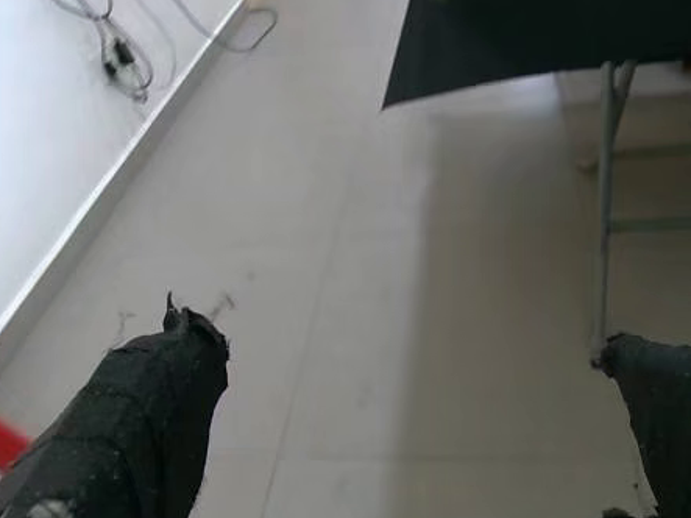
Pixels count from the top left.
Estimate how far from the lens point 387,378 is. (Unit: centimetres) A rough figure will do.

roughly 111 centimetres

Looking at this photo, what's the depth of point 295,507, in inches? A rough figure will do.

roughly 39 inches

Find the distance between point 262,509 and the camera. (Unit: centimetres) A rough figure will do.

roughly 99 centimetres

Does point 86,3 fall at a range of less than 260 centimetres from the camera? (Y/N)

Y

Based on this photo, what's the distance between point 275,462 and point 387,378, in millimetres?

roughly 234 millimetres

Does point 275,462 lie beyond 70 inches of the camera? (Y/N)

N

